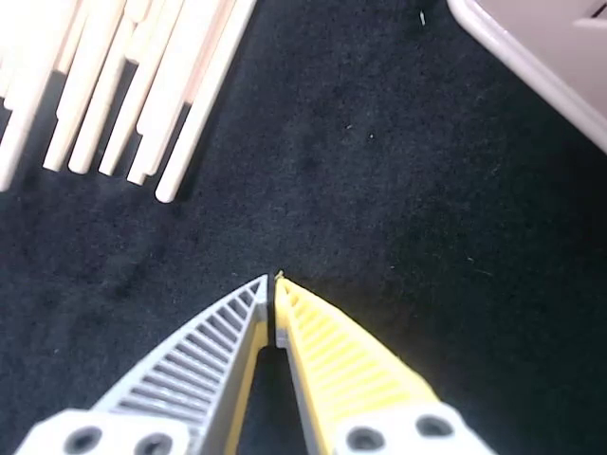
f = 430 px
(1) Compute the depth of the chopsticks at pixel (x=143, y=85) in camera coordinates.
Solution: 16.1 centimeters
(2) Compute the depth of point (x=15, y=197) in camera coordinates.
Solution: 16.5 centimeters
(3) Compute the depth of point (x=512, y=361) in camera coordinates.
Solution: 14.2 centimeters
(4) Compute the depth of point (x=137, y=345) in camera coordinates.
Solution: 15.9 centimeters
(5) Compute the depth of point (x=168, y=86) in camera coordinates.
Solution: 15.9 centimeters
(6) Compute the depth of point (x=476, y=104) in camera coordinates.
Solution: 14.5 centimeters
